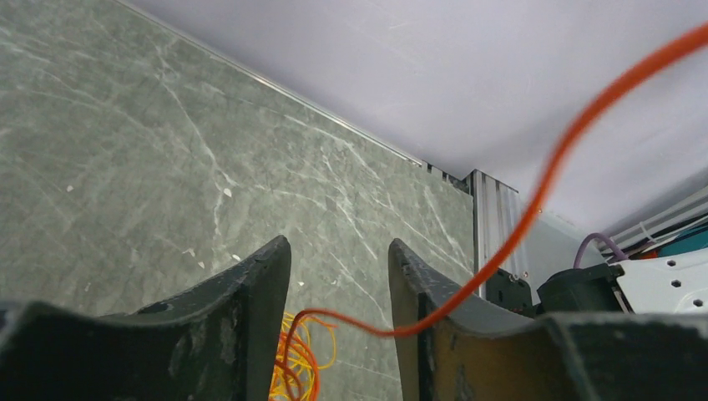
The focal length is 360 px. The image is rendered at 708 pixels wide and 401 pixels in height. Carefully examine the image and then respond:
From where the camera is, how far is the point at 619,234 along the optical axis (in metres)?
0.637

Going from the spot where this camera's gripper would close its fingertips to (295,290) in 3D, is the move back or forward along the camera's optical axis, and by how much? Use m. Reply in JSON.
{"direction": "forward", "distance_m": 0.201}

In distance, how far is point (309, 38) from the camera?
0.506 metres

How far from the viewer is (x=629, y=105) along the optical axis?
48.3 cm

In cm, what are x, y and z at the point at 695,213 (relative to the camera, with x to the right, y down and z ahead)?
(52.5, 1.6, 54.6)

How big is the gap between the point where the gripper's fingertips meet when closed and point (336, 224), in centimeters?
26.9

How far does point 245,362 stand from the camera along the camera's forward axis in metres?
0.088

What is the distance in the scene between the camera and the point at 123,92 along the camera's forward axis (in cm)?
39.2

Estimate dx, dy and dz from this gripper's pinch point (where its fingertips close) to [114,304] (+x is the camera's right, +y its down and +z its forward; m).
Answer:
(-0.179, 0.062, 0.128)

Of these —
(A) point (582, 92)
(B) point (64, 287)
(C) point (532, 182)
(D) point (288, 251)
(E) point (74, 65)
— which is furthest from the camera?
(C) point (532, 182)

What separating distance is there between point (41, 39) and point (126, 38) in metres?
0.083

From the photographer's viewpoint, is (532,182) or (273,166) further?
(532,182)

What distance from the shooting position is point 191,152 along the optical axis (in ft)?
1.270

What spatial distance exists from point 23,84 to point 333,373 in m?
0.405

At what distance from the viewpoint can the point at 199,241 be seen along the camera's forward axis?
1.100 feet

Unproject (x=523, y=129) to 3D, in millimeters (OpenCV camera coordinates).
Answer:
(257, -110, 542)

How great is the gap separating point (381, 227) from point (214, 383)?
382 mm

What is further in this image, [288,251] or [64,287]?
[64,287]

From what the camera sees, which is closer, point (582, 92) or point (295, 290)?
point (295, 290)

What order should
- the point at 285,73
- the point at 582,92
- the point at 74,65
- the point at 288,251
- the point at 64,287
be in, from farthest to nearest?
the point at 285,73
the point at 582,92
the point at 74,65
the point at 64,287
the point at 288,251

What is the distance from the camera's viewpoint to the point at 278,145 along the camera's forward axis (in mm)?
448

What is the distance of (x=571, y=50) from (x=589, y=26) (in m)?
0.031

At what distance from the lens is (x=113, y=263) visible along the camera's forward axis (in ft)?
0.963

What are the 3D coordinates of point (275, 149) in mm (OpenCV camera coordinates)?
(-95, -66, 443)

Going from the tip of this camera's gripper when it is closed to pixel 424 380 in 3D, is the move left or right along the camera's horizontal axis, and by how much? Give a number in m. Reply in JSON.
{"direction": "right", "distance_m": 0.022}

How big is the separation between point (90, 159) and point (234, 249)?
0.514ft

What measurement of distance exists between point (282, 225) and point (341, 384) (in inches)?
6.55
